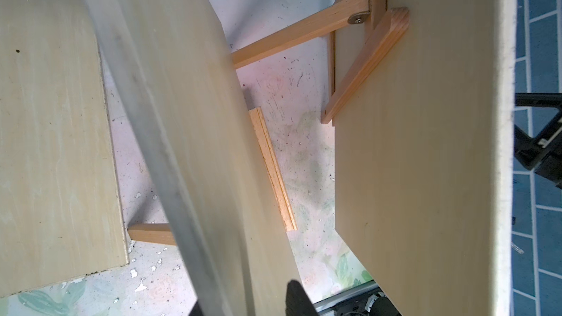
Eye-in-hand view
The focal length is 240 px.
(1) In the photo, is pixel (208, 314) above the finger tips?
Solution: No.
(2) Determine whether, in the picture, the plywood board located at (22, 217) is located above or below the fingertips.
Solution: The plywood board located at (22, 217) appears above the fingertips in the picture.
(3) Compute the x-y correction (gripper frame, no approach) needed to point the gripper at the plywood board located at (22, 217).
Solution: It's 29.4cm to the left and 11.8cm down in the gripper's frame.
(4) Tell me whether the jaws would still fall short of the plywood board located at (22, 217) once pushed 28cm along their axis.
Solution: No.
